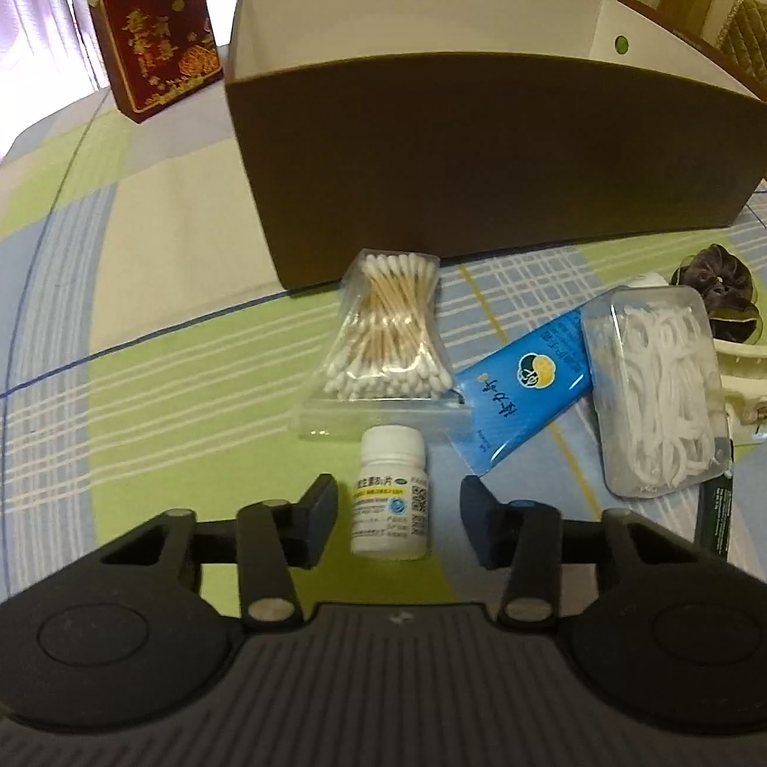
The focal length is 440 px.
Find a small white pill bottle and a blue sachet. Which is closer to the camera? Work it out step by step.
Small white pill bottle: at (389, 492), depth ≈ 14.8 cm
Blue sachet: at (522, 389), depth ≈ 18.9 cm
Depths: 14.8 < 18.9
Closer to the camera: small white pill bottle
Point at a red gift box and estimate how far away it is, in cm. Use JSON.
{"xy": [159, 50], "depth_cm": 27.0}
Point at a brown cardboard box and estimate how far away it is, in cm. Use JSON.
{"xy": [487, 159], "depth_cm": 17.3}
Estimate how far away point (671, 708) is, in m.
0.034
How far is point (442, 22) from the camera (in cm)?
29.5
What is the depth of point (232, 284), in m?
0.226
